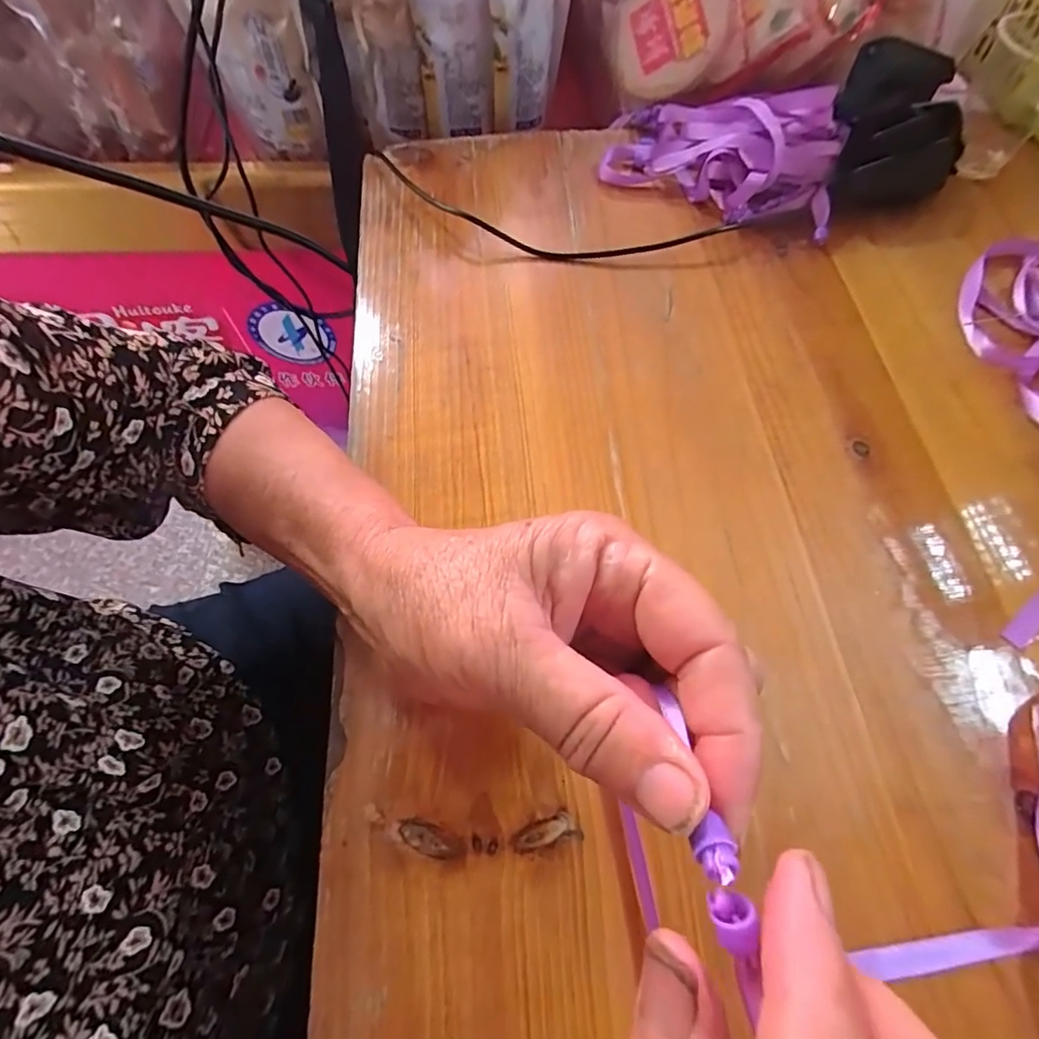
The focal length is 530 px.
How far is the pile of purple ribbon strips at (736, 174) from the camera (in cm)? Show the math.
Edges: (617, 124), (836, 162)
Real size ≈ 14.7 cm
Size in pixels = √((836 - 617)² + (162 - 124)²) = 222 px
Depth = focal length · real size / size in pixels = 530 · 14.7 / 222 = 35.1 cm
